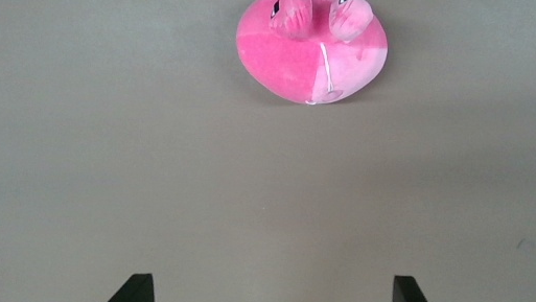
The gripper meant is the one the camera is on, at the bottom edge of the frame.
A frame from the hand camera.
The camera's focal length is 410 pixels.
Query: The pink toy: left or right of the hand? Tell me briefly.
Result: The pink toy? right.
Query: distance camera the pink toy
Give it in centimeters. Tell me briefly.
Result: I'd estimate 45.4 cm.
Query: Homework: given the wrist camera view, must the robot's hand move up or down to point directly at the pink toy? Tell me briefly.
Result: Up, as the camera sees it.
